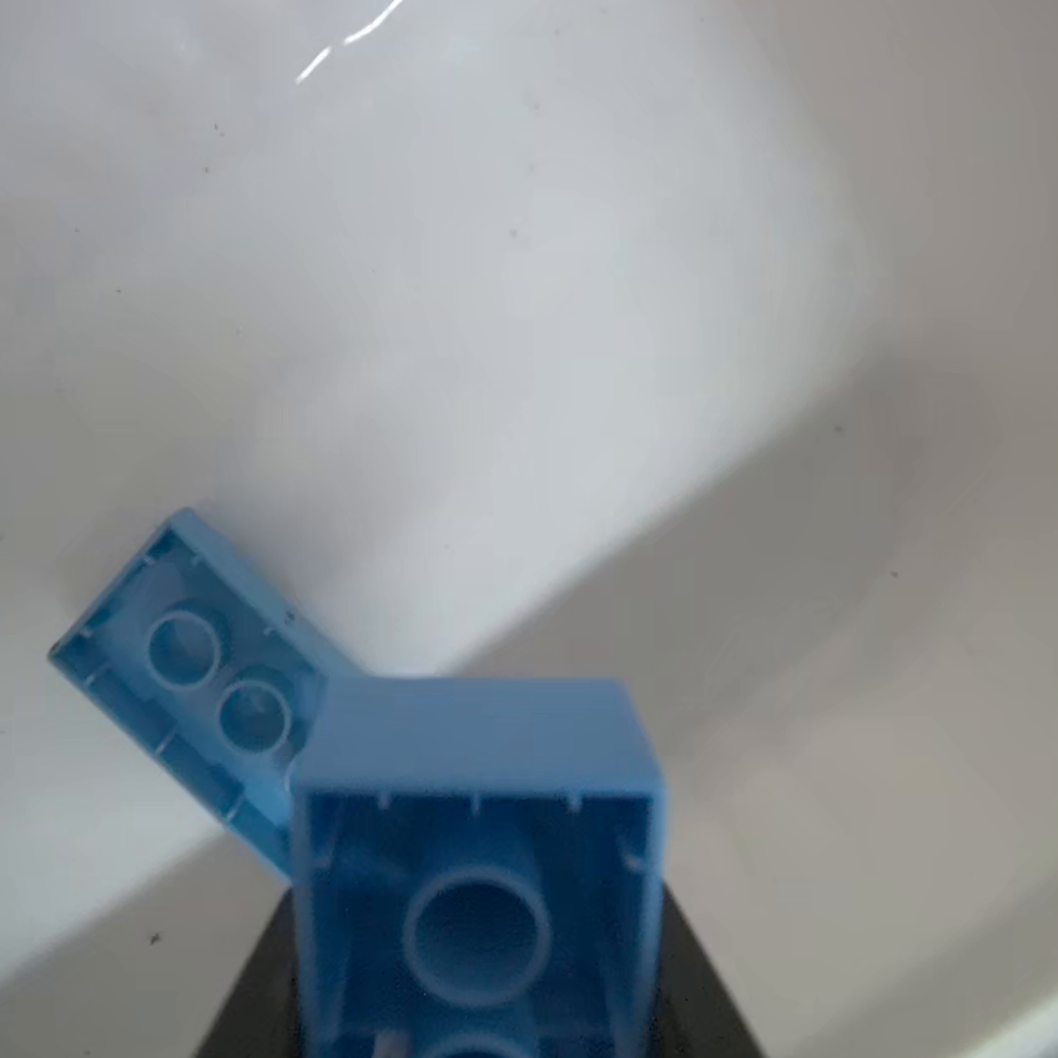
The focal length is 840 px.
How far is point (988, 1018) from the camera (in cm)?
9.7
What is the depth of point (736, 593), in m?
0.149
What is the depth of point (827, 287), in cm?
14.1
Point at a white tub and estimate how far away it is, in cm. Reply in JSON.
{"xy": [523, 137], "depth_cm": 13.9}
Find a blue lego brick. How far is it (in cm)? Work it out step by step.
Pixel: (482, 797)
Endpoints: (297, 926), (658, 926)
Size in the image = 658 - 297 = 361 px
Actual size ≈ 3.1 cm
Depth = focal length × actual size / size in the image = 840 × 3.1 / 361 = 7.2 cm
